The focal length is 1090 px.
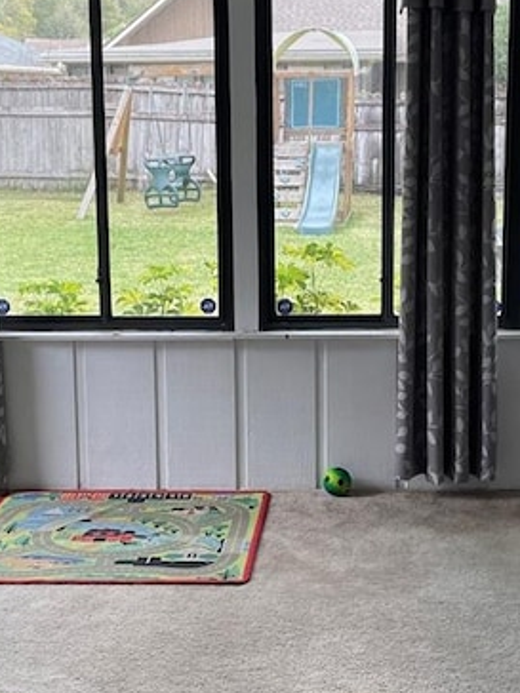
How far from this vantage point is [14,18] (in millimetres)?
4324

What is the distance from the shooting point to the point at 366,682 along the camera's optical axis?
9.76ft

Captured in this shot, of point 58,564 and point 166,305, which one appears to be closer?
point 58,564

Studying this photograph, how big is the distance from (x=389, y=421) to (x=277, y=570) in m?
0.95

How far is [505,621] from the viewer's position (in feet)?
10.9

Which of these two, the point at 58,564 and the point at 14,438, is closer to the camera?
the point at 58,564

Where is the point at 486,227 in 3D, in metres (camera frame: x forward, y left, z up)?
(4.07, -0.86, 0.45)

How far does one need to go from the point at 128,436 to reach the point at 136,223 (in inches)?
34.4

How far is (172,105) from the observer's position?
434 cm

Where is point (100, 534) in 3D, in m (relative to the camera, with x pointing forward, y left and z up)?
(4.07, 0.59, -0.69)

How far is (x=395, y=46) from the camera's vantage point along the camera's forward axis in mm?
4199

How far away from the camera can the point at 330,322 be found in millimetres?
4444

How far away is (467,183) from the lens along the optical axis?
4.03 meters

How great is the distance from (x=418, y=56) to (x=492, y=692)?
2.28 metres

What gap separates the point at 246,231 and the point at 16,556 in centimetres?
152

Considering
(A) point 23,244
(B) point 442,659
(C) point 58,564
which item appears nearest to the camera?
(B) point 442,659

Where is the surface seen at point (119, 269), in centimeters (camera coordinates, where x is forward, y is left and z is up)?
(449, 58, 32)

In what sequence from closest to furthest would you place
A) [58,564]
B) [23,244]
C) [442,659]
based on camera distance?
1. [442,659]
2. [58,564]
3. [23,244]

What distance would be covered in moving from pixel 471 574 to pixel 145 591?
1.09 meters

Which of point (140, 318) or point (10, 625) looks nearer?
point (10, 625)

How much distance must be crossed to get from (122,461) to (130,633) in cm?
129

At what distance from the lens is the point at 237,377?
4.42 metres

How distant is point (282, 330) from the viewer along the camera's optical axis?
4.43 meters
